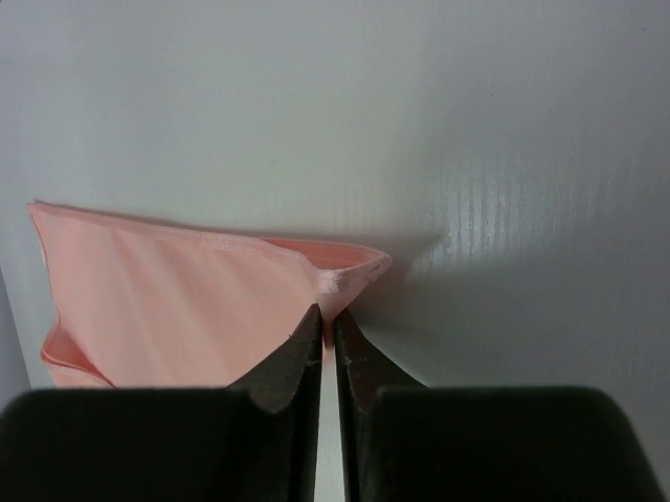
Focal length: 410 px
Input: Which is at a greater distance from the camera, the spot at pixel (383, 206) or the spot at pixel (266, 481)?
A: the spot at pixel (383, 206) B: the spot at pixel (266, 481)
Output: A: the spot at pixel (383, 206)
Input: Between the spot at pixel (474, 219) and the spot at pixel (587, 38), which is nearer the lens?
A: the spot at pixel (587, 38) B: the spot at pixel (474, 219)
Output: A: the spot at pixel (587, 38)
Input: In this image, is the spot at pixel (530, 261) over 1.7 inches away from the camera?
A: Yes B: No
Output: A: Yes
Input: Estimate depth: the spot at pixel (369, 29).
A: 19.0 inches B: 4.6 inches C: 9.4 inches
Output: B: 4.6 inches
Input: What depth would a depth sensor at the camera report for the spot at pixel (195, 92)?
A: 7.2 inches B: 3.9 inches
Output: A: 7.2 inches
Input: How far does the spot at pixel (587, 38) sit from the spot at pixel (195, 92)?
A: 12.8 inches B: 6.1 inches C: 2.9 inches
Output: B: 6.1 inches
